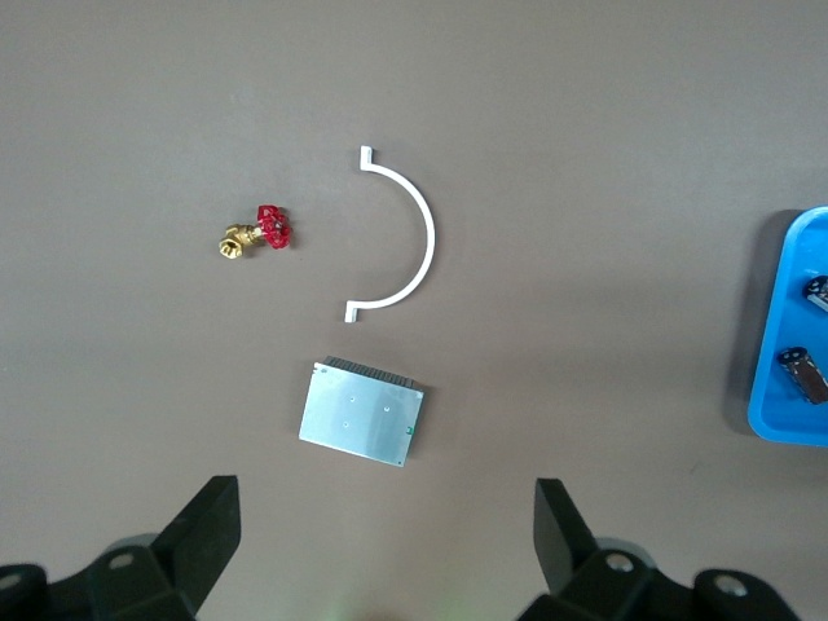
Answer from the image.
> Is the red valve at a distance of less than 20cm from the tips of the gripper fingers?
no
